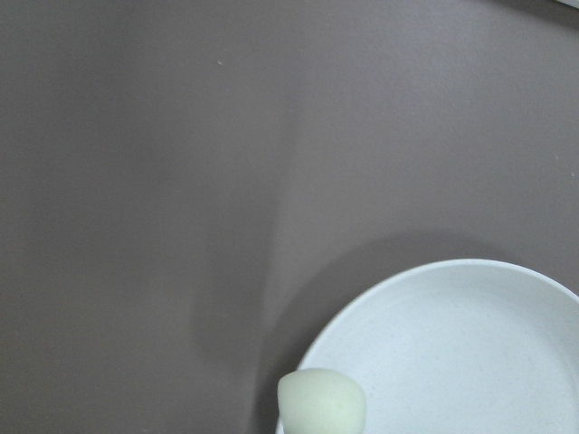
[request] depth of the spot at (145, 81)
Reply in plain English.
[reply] The camera is separated from the spot at (145, 81) by 23.2 cm.
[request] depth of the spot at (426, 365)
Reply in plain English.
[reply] The camera is separated from the spot at (426, 365) by 23.6 cm.
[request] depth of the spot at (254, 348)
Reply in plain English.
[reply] The camera is separated from the spot at (254, 348) by 22.9 cm.
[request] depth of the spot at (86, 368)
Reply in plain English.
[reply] The camera is separated from the spot at (86, 368) by 21.8 cm.
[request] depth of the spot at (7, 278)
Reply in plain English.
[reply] The camera is separated from the spot at (7, 278) by 21.6 cm.
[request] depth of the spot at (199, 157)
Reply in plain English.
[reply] The camera is separated from the spot at (199, 157) by 23.3 cm.
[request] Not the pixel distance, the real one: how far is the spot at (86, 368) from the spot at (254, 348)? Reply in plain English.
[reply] Straight-line distance, the spot at (86, 368) to the spot at (254, 348): 8.8 cm.
